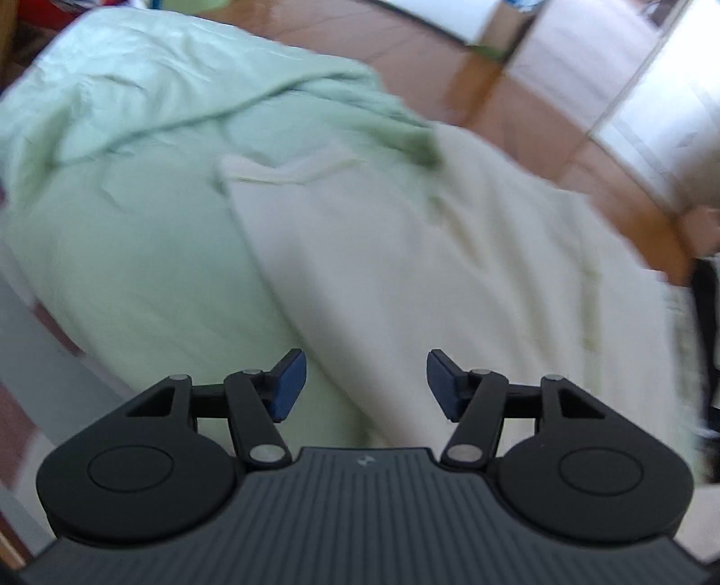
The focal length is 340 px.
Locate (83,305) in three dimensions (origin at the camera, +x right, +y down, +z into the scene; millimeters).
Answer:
(-174, 11, 153)

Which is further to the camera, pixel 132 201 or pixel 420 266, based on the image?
pixel 420 266

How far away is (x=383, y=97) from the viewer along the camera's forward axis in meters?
0.372

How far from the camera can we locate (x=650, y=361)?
0.353 meters

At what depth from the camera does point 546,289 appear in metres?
0.320

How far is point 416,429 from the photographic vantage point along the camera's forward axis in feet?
0.637

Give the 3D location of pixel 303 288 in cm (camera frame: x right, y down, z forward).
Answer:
(-4.0, 0.1, 21.8)

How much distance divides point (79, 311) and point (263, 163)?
193mm

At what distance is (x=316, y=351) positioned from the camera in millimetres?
203

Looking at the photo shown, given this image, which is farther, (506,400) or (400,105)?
(400,105)

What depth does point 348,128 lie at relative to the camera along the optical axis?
33.2 centimetres

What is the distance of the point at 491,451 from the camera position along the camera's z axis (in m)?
0.063

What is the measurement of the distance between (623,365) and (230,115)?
52.1 cm

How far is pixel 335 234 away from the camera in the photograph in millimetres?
252

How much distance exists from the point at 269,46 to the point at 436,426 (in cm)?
41.2

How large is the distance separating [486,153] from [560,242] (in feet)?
0.495

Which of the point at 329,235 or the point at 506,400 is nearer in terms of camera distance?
the point at 506,400
